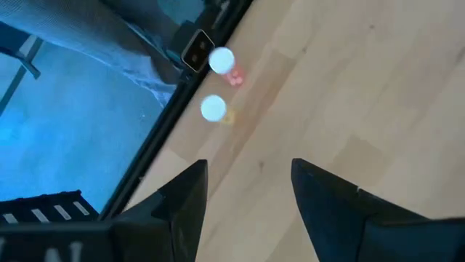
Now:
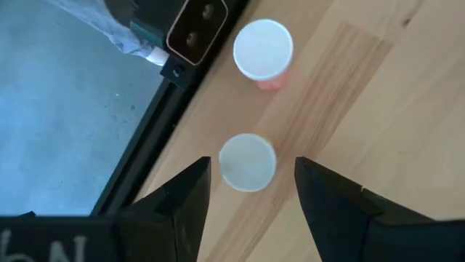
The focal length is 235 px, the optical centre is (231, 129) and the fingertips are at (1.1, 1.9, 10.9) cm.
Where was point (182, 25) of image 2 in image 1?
[190, 51]
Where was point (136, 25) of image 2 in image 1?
[169, 51]
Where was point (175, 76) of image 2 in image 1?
[187, 79]
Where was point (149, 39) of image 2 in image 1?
[174, 58]
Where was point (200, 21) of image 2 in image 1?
[198, 50]
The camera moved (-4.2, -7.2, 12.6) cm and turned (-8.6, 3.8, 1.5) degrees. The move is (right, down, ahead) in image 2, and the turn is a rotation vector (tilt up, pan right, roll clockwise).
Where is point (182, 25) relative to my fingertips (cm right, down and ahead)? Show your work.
Match in image 1: (190, 51)
Lens distortion: small
Corrected for the turn = (190, 51) rotated by (8.6, -3.8, -1.5) degrees = (168, 9)
Shift in y = 9 - 25 = -16 px
Pixels from centre = 9 - 129 = -120 px
Depth = (focal length * move down - pixels from centre * move ahead) / shift = (235 * (-7.2) - (-120) * 12.6) / (-16) = (-1692 - (-1512)) / (-16) = -180 / (-16) = 11.2 cm
Right of the camera = (x - centre x) * depth / focal length = (182 - 231) * 11.2 / 235 = -2.3 cm
Down from the camera = (y - centre y) * depth / focal length = (25 - 129) * 11.2 / 235 = -5.0 cm
From the fingertips = (right, down, depth) - fingertips = (-2.3, -5.0, 11.2) - (1.1, 1.9, 10.9) = (-3.4, -6.9, 0.3) cm
Between the fingers? no
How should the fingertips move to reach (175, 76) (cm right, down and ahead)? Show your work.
Match in image 1: (187, 79)
Lens distortion: small
Corrected for the turn = (187, 79) rotated by (8.6, -3.8, -1.5) degrees = (166, 41)
Shift in y = 41 - 76 = -35 px
Pixels from centre = 41 - 129 = -88 px
Depth = (focal length * move down - pixels from centre * move ahead) / shift = (235 * (-7.2) - (-88) * 12.6) / (-35) = (-1692 - (-1108.8)) / (-35) = -583.2 / (-35) = 16.7 cm
Right of the camera = (x - centre x) * depth / focal length = (175 - 231) * 16.7 / 235 = -4.0 cm
Down from the camera = (y - centre y) * depth / focal length = (76 - 129) * 16.7 / 235 = -3.8 cm
From the fingertips = (right, down, depth) - fingertips = (-4.0, -3.8, 16.7) - (1.1, 1.9, 10.9) = (-5.1, -5.7, 5.8) cm
Between the fingers? no
